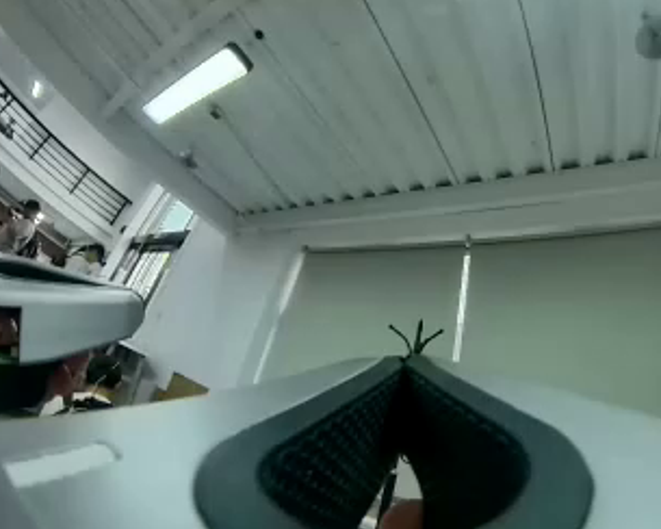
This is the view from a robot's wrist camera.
Prompt: Which one is closer up, the point at column 467, row 267 or the point at column 545, row 53? Answer in JSON.
Response: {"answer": "point at column 545, row 53"}

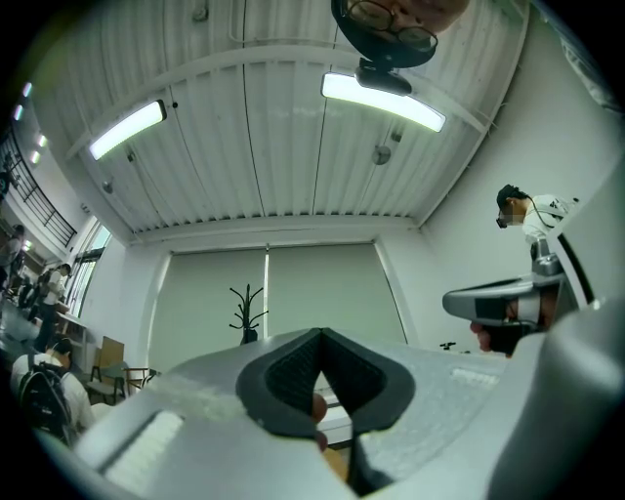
Prompt: Which one is closer up, the point at column 228, row 339 or the point at column 367, row 250? Answer in JSON.
Response: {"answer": "point at column 228, row 339"}

